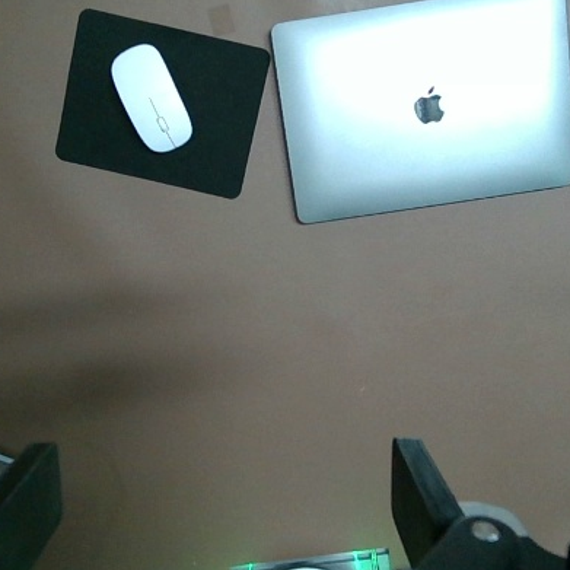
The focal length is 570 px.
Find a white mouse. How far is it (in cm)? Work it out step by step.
Pixel: (150, 98)
Endpoints: (128, 48), (174, 149)
Size in the image = sqrt((174 - 128)^2 + (149 - 48)^2) = 111 px
Real size: about 11.3 cm
Distance from the camera = focal length * real size / size in the image = 570 * 11.3 / 111 = 58.0 cm
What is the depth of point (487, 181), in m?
0.60
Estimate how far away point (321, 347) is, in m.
0.64
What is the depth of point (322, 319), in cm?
63.7
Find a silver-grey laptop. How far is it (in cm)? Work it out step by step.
Pixel: (426, 102)
Endpoints: (416, 4), (445, 203)
Size in the image = sqrt((445 - 416)^2 + (203 - 4)^2) = 201 px
Real size: about 20.9 cm
Distance from the camera = focal length * real size / size in the image = 570 * 20.9 / 201 = 59.3 cm
